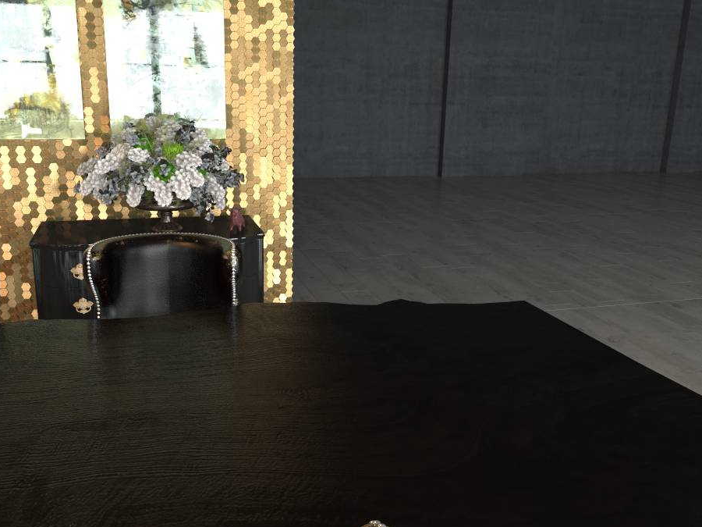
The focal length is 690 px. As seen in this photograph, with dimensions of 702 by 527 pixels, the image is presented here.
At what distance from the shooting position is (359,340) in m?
1.92

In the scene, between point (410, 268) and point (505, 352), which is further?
point (410, 268)

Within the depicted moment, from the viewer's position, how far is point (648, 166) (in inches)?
541

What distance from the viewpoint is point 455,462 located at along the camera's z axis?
1.31m

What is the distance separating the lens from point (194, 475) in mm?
1238

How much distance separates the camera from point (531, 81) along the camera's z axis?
1233 cm

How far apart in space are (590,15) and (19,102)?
11110 millimetres

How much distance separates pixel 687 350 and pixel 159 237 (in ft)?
11.7

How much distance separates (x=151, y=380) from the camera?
5.31 ft

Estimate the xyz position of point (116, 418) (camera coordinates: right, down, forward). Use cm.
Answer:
(-49, 32, 143)

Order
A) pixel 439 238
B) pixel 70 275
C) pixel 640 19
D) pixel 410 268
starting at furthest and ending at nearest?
pixel 640 19, pixel 439 238, pixel 410 268, pixel 70 275

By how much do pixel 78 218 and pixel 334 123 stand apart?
25.3ft

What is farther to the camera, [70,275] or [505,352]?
[70,275]

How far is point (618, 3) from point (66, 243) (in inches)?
468

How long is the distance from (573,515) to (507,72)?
11.8m

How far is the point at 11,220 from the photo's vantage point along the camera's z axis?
4.22 metres

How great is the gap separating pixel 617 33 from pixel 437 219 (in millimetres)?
6840

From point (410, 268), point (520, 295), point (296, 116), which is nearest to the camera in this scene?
point (520, 295)

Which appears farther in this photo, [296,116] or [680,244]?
[296,116]

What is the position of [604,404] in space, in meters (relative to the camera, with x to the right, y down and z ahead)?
(0.57, 0.32, 1.57)

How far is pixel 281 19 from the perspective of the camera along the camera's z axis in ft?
14.5

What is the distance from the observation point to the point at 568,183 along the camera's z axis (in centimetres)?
1182

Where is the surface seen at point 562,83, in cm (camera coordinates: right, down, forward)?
(385, -328, 1271)
